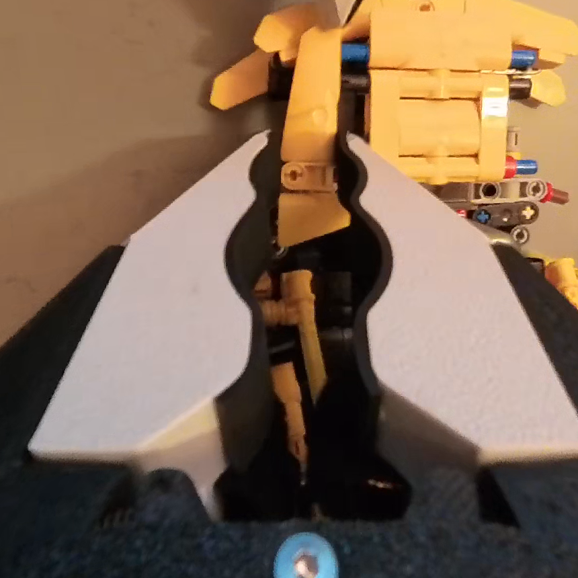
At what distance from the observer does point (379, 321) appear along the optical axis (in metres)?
0.081

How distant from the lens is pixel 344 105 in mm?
147

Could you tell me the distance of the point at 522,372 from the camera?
0.074 m

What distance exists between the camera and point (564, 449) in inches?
2.60

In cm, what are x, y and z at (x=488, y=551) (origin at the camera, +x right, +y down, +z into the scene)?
(1.9, 2.4, 5.5)

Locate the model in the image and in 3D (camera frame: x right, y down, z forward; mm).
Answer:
[431,81], at (40, -57, 138)

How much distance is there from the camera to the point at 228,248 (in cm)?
9.5

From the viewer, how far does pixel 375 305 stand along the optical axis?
8.4 centimetres

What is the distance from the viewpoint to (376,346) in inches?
3.07

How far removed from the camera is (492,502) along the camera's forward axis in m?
0.066
